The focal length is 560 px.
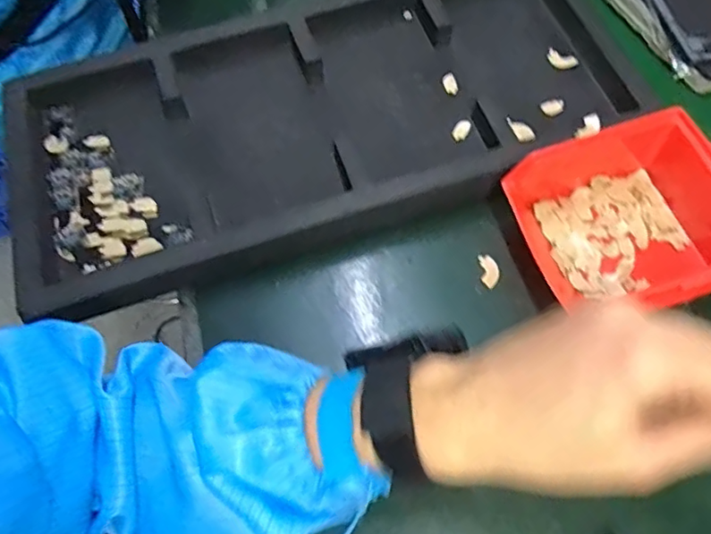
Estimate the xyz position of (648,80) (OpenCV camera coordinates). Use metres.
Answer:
(0.253, -0.160, 0.474)

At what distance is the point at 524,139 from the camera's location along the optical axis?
42.1 centimetres

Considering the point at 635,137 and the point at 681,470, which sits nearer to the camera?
the point at 681,470

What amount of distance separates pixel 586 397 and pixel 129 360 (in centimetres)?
25.8

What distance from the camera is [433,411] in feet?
0.822

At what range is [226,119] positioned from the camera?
0.463 metres

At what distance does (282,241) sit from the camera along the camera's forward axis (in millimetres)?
395

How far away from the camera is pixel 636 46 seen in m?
0.492

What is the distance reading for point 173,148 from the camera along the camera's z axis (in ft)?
1.503

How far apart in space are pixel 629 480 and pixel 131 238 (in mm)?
356

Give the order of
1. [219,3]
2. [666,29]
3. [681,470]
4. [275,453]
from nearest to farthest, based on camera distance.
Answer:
[681,470], [275,453], [666,29], [219,3]

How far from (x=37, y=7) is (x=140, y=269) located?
1.381 feet

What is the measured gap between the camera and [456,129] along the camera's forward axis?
447mm

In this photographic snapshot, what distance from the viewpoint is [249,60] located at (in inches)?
18.91

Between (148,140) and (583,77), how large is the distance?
366 mm

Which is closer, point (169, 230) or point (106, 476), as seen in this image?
point (106, 476)

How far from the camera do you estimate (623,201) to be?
0.423 meters

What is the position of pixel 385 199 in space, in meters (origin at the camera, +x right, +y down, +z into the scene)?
(0.022, -0.049, 0.402)

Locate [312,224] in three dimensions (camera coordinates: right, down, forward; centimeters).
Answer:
(-3.0, -3.0, 39.5)

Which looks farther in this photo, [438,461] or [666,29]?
[666,29]

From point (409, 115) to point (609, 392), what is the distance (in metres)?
0.302

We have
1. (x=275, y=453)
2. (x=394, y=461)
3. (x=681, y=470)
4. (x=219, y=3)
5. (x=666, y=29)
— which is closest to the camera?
(x=681, y=470)

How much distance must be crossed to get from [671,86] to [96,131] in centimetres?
48.7
